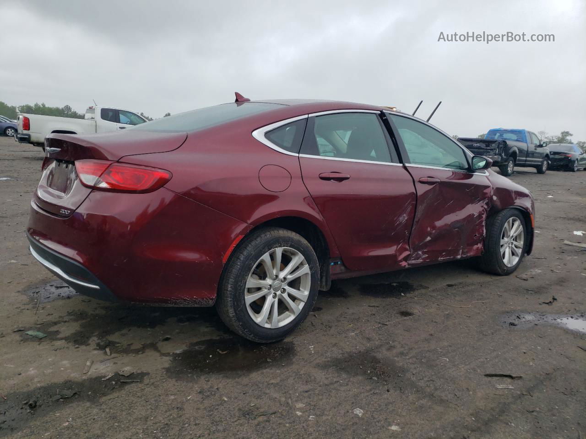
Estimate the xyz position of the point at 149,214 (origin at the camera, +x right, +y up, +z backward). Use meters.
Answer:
(-0.77, 0.03, -2.47)

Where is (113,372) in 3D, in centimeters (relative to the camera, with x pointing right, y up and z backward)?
(-100, -85, -257)

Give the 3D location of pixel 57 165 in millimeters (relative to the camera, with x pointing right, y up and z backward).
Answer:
(-1465, 338, -2869)

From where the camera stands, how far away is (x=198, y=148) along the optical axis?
2.71 meters

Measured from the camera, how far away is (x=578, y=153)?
23938mm

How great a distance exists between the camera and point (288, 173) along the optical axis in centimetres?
296

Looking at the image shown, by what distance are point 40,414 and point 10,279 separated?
7.29 ft

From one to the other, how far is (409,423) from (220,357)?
116cm

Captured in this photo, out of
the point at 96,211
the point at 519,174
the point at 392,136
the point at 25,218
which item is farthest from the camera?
the point at 519,174

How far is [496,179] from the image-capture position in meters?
4.66

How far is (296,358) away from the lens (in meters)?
2.84

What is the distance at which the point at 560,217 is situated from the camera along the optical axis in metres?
8.79

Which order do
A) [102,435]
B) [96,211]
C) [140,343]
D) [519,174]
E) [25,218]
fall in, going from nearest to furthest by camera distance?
[102,435] → [96,211] → [140,343] → [25,218] → [519,174]

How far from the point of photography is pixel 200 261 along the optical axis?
2639mm

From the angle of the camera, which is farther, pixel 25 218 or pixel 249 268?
pixel 25 218

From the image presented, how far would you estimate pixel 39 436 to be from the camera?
6.59 feet

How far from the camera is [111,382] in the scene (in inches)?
97.0

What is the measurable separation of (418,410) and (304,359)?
759 millimetres

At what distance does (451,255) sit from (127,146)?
298cm

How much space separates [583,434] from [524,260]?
3.69 metres

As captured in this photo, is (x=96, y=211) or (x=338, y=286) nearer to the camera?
(x=96, y=211)

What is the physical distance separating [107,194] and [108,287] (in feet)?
1.68
